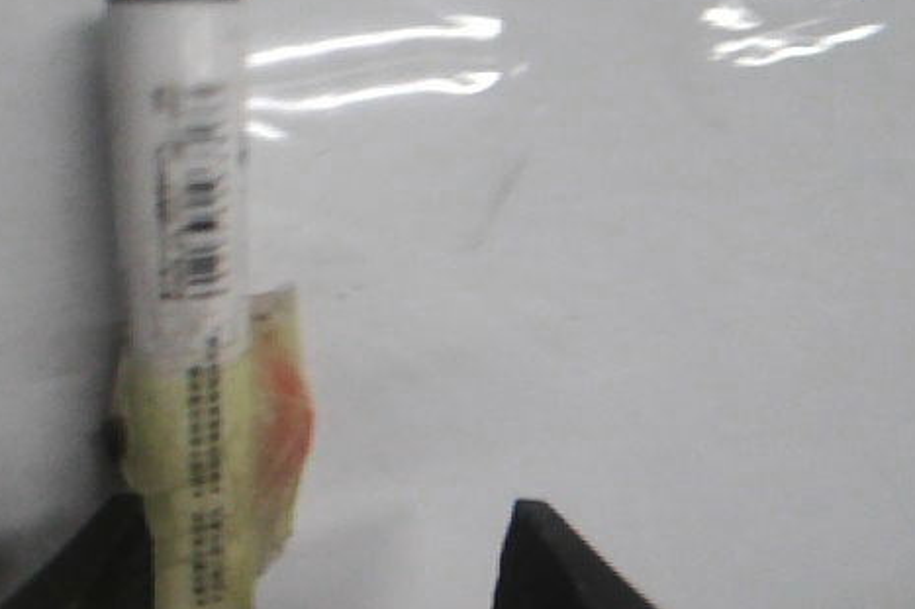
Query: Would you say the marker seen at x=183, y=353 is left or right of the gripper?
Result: left
